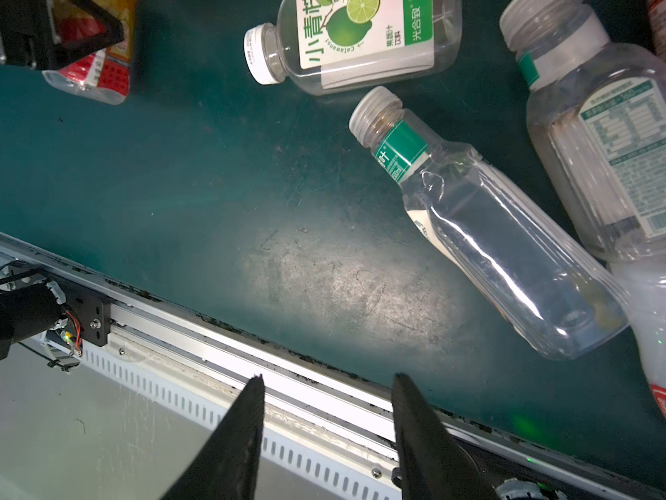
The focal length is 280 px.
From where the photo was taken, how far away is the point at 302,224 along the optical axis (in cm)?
27.4

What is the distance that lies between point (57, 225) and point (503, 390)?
57.0 cm

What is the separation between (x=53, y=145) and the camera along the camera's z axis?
0.353m

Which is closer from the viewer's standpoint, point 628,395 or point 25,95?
point 628,395

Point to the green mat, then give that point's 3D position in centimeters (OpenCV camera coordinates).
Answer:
[333,277], at (0.0, 2.4, 27.7)

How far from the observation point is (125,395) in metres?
0.404

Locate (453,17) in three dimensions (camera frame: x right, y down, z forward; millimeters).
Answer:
(75, -136, 169)

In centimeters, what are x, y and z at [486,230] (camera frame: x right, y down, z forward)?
(9.6, -1.2, 17.8)

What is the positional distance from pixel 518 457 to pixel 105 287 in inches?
19.50

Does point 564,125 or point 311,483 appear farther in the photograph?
point 311,483

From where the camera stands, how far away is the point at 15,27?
7.01 inches

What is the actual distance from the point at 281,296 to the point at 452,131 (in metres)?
0.216

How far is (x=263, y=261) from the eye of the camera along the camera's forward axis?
0.972ft

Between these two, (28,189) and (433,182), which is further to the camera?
(28,189)

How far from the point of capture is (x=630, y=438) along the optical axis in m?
0.235

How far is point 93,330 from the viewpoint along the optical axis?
1.261 ft

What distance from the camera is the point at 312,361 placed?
0.306 metres

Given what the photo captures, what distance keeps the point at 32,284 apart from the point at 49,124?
20.4 cm
